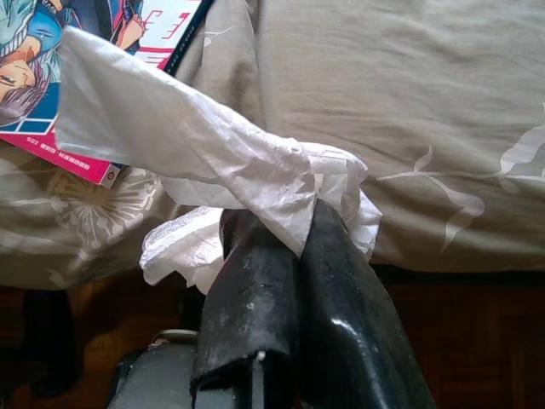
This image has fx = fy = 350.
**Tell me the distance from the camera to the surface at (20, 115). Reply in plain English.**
I'd estimate 19.4 cm.

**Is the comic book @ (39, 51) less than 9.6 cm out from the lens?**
No.

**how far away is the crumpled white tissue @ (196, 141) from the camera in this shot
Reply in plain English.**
It's roughly 6.5 cm from the lens.

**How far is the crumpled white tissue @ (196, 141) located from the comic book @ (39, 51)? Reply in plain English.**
Straight line: 19.6 cm.

